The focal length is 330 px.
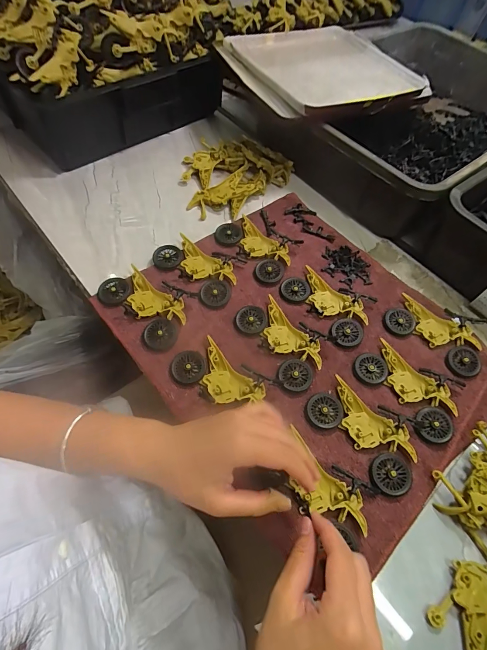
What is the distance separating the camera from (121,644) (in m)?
0.248

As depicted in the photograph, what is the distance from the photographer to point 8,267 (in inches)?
21.14

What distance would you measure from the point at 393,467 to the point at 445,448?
0.065 meters

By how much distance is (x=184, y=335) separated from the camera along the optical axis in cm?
38.3

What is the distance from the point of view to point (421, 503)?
0.317 meters

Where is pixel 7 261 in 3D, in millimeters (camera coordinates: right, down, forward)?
(-380, -103, 537)

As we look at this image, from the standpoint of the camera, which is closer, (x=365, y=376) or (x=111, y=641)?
(x=111, y=641)

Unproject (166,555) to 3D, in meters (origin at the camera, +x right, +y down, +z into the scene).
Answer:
(-0.079, 0.235, 0.341)

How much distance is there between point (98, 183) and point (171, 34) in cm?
23.7

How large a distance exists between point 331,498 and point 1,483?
255mm

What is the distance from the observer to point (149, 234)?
46.7 centimetres

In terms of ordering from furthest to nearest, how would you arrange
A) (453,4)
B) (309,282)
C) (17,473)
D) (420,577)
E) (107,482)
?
1. (453,4)
2. (309,282)
3. (107,482)
4. (420,577)
5. (17,473)

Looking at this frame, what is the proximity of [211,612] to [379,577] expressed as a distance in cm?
17.2

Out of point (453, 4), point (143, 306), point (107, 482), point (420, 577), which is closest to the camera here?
point (420, 577)

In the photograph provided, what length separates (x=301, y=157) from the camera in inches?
20.77

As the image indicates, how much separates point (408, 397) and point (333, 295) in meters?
0.145

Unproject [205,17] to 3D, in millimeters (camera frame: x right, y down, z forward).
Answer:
(-56, -454, 493)

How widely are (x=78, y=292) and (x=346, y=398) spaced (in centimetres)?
39.8

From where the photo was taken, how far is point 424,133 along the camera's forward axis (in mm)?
571

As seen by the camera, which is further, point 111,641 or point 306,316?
point 306,316

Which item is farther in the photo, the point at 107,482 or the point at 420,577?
the point at 107,482

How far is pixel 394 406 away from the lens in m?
0.360

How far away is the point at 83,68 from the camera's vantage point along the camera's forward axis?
455 mm
